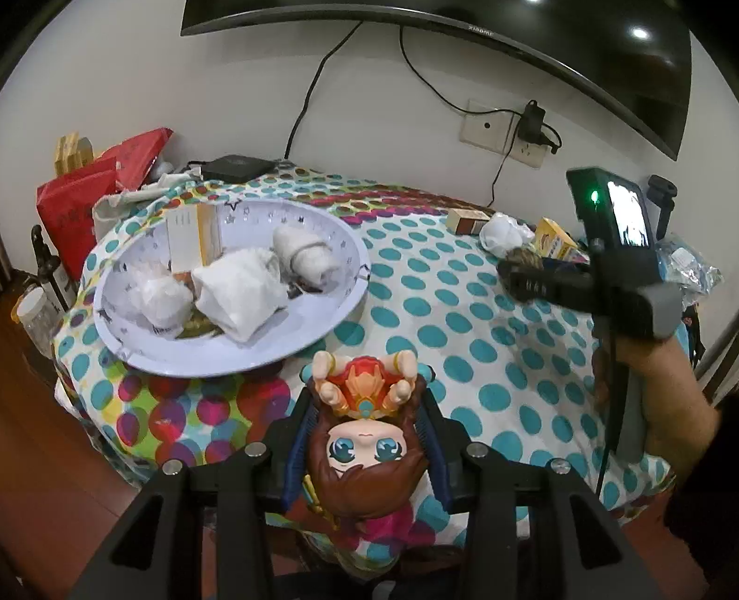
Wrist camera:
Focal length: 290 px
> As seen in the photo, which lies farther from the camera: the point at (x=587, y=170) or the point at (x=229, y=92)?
point at (x=229, y=92)
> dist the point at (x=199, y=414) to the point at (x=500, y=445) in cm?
19.0
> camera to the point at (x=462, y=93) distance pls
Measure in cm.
38.7
